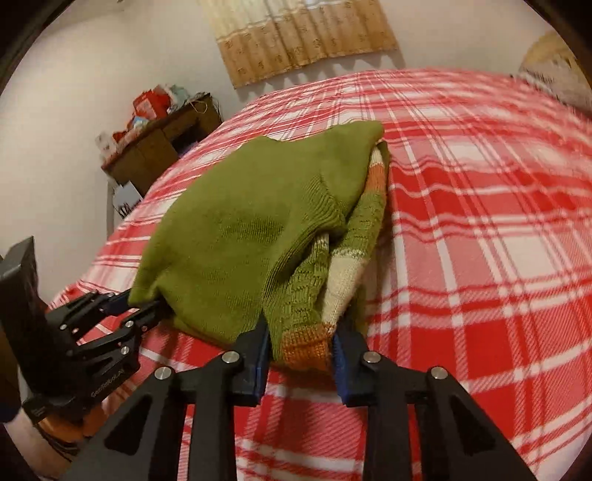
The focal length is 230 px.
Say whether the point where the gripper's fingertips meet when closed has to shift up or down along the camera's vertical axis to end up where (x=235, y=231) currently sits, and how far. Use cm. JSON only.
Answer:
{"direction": "up", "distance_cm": 5.2}

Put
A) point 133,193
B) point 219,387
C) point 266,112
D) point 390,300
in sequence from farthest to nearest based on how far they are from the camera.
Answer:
point 133,193 → point 266,112 → point 390,300 → point 219,387

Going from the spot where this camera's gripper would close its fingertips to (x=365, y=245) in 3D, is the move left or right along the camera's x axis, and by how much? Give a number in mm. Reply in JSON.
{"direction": "right", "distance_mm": 33}

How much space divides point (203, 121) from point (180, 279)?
2185 millimetres

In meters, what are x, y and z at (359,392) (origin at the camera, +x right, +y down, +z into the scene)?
(0.021, 0.046, 0.063)

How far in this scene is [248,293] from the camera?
0.137 metres

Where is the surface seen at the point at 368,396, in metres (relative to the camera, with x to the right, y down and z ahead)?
(0.024, 0.048, 0.063)

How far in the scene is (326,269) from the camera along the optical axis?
10.9 centimetres

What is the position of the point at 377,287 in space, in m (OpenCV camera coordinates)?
(0.049, 0.020, 0.131)

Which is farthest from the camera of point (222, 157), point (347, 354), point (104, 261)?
point (222, 157)

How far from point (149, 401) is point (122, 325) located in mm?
121

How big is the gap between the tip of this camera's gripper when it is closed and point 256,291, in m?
0.030

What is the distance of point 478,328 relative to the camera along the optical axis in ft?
0.298

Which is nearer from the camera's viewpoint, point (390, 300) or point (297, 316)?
point (297, 316)

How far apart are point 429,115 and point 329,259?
1.169 ft

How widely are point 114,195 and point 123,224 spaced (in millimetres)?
1572

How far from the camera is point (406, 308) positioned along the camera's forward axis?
11.5cm

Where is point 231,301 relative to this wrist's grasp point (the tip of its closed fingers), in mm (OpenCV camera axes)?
(-43, -6, 11)

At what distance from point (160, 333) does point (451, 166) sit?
1.080ft

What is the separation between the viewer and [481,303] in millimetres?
98

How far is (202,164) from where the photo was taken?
437 mm

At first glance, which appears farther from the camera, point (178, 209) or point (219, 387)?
point (178, 209)

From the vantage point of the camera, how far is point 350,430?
8.3 cm

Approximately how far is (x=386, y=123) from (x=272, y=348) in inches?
13.91

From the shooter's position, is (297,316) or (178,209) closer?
(297,316)

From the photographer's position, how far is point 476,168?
172mm

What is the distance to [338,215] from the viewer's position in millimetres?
120
